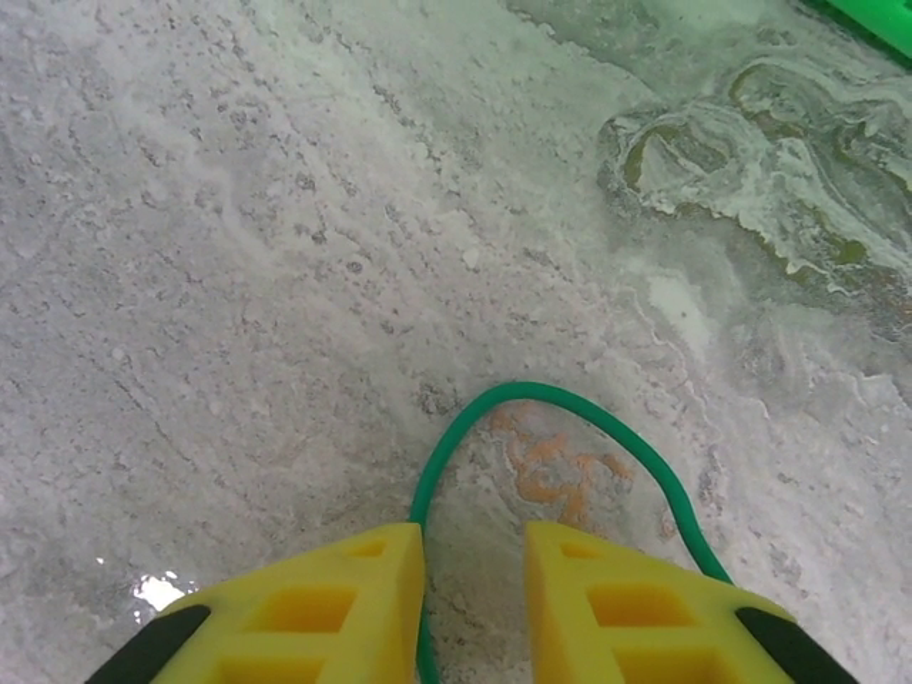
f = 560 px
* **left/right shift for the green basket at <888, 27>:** Right 76 mm.
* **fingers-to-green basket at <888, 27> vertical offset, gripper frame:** Up 80 mm.
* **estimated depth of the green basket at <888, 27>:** 101 mm.
